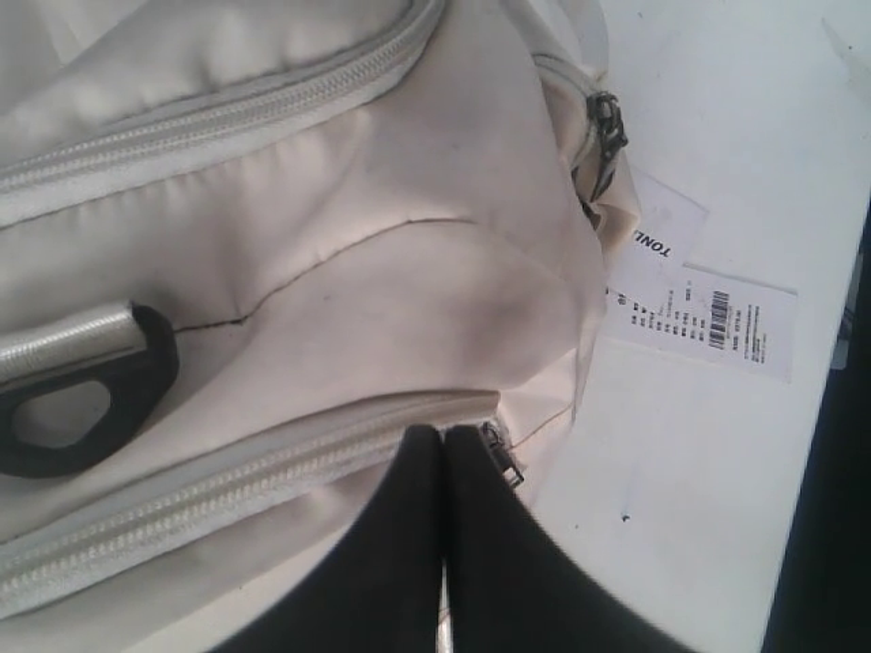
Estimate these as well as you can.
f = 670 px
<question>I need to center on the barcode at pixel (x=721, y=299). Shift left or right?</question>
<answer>Right</answer>
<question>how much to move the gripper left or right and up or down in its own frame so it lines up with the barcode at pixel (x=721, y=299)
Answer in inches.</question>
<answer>5.8 inches right, 2.1 inches down</answer>
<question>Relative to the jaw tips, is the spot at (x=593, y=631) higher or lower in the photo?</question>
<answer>Lower</answer>
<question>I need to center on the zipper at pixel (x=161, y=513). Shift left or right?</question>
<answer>Left</answer>
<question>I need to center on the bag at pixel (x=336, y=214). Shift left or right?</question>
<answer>Left</answer>
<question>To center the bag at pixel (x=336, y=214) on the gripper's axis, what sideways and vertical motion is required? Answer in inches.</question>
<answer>0.9 inches left, 1.5 inches up</answer>
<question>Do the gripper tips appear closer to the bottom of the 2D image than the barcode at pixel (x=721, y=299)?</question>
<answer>Yes</answer>
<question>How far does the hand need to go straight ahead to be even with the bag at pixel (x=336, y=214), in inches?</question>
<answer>1.5 inches</answer>
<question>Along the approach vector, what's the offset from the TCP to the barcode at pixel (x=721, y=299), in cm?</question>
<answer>22.5 centimeters</answer>
